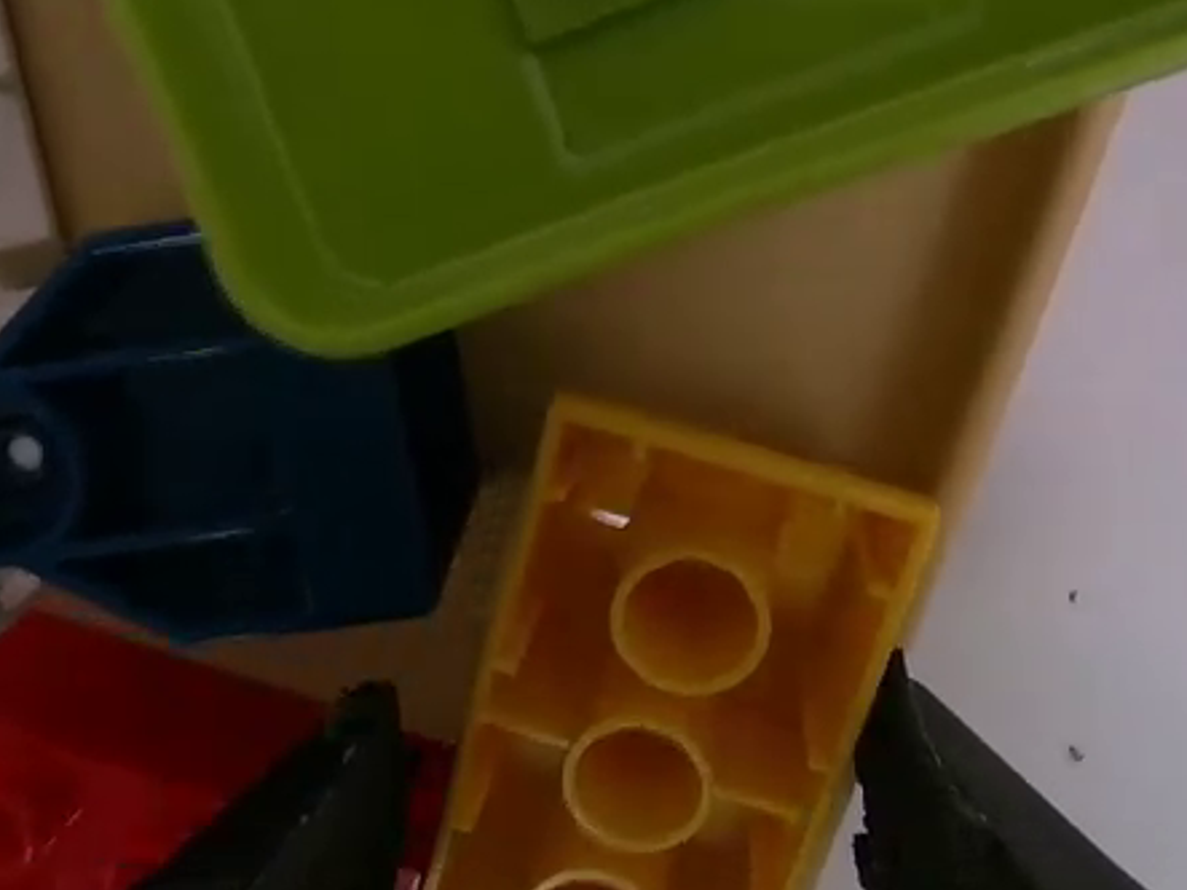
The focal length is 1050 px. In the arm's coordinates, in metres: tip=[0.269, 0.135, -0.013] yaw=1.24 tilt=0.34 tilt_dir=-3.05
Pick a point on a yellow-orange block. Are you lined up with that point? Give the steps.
Yellow-orange block: at (636, 786)
Going straight down, the gripper lands at: (625, 743)
Offset right in the picture ≈ 0.001 m
Offset up in the picture ≈ -0.003 m
Picture right, in the arm's axes = (cos(yaw), sin(yaw)) = (cos(1.24), sin(1.24)) = (0.325, 0.946)
Picture up, in the arm's axes = (-sin(yaw), cos(yaw)) = (-0.946, 0.325)
Move = offset right * picture right + offset up * picture up = 0.001 * (0.325, 0.946) + (-0.003) * (-0.946, 0.325) = (0.003, 0.000) m
Target = tip + move = (0.269, 0.135) + (0.003, 0.000) = (0.272, 0.135) m
Distance to move = sqrt(0.003^2 + 0.000^2) = 0.003 m
Lined up (within 0.02 m)? 0.003 < 0.02, so yes
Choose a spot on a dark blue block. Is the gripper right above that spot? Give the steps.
Dark blue block: at (250, 449)
Going straight down, the gripper lands at: (625, 743)
Offset right in the picture ≈ -0.028 m
Offset up in the picture ≈ 0.029 m
Picture right, in the arm's axes = (cos(yaw), sin(yaw)) = (cos(1.24), sin(1.24)) = (0.325, 0.946)
Picture up, in the arm's axes = (-sin(yaw), cos(yaw)) = (-0.946, 0.325)
Move = offset right * picture right + offset up * picture up = -0.028 * (0.325, 0.946) + 0.029 * (-0.946, 0.325) = (-0.037, -0.017) m
Target = tip + move = (0.269, 0.135) + (-0.037, -0.017) = (0.232, 0.118) m
Distance to move = sqrt((-0.037)^2 + (-0.017)^2) = 0.041 m
Lined up (within 0.02 m)? 0.041 >= 0.02, so no
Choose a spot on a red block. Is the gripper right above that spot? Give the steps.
Red block: at (38, 813)
Going straight down, the gripper lands at: (625, 743)
Offset right in the picture ≈ -0.056 m
Offset up in the picture ≈ -0.009 m
Picture right, in the arm's axes = (cos(yaw), sin(yaw)) = (cos(1.24), sin(1.24)) = (0.325, 0.946)
Picture up, in the arm's axes = (-sin(yaw), cos(yaw)) = (-0.946, 0.325)
Move = offset right * picture right + offset up * picture up = -0.056 * (0.325, 0.946) + (-0.009) * (-0.946, 0.325) = (-0.010, -0.056) m
Target = tip + move = (0.269, 0.135) + (-0.010, -0.056) = (0.259, 0.079) m
Distance to move = sqrt((-0.010)^2 + (-0.056)^2) = 0.057 m
Lined up (within 0.02 m)? 0.057 >= 0.02, so no
